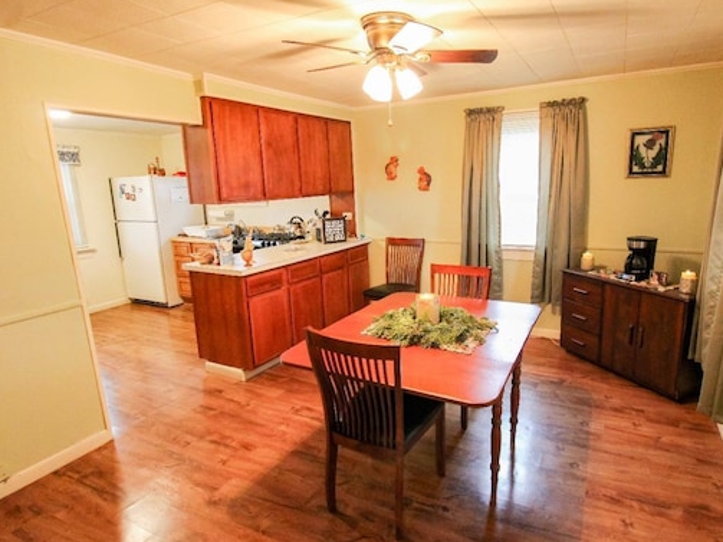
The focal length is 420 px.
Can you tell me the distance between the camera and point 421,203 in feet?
14.8

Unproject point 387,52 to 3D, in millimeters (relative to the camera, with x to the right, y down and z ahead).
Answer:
(130, -1042, 1999)

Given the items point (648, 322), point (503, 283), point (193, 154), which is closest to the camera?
point (648, 322)

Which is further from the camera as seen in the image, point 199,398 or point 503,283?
point 503,283

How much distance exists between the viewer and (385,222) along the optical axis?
4799 millimetres

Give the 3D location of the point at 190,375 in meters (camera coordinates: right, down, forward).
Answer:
(-1.43, 0.89, 3.66)

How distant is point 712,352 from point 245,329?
9.96ft

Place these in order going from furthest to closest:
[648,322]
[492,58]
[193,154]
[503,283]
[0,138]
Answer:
1. [503,283]
2. [193,154]
3. [648,322]
4. [0,138]
5. [492,58]

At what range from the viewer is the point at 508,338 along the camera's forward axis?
2041mm

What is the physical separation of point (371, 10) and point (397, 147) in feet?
8.50

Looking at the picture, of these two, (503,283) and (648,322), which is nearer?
(648,322)

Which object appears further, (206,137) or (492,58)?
(206,137)

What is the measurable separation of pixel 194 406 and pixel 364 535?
70.1 inches

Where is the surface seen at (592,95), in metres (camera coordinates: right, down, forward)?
(1.99, -1.51, 3.44)

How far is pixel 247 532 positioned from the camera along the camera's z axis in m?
1.96

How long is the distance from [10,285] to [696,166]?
15.3 ft

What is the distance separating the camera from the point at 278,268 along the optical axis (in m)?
3.61

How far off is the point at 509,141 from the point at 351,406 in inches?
124

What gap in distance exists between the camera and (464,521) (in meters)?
1.89

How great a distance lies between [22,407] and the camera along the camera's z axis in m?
2.42

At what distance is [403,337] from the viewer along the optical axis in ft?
6.77

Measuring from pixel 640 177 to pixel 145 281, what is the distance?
580cm

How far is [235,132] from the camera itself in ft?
11.5
